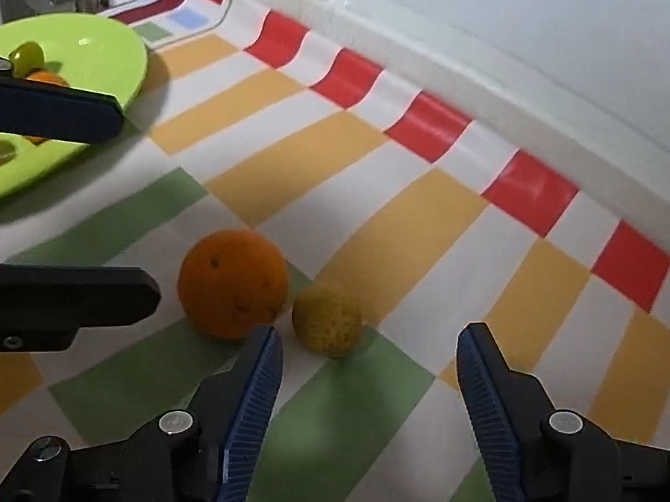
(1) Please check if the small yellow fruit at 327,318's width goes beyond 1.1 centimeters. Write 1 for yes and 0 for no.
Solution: 1
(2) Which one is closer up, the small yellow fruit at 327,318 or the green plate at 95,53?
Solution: The small yellow fruit.
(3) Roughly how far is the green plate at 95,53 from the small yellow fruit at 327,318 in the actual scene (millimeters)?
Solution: 253 millimeters.
